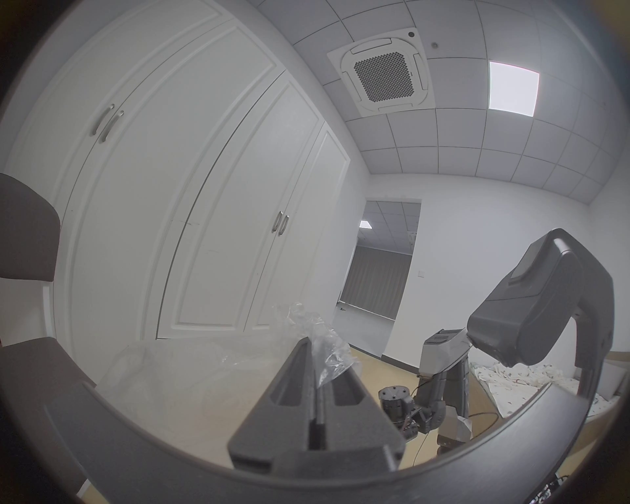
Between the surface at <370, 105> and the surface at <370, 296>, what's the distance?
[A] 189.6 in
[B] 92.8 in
A
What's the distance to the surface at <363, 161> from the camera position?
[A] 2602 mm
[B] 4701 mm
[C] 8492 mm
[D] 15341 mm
A
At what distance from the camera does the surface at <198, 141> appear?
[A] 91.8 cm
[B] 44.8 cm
B
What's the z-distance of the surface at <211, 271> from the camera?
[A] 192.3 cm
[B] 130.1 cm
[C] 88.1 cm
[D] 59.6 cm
D
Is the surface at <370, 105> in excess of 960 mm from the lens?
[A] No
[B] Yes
B
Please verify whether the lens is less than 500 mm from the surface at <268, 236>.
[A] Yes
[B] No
B
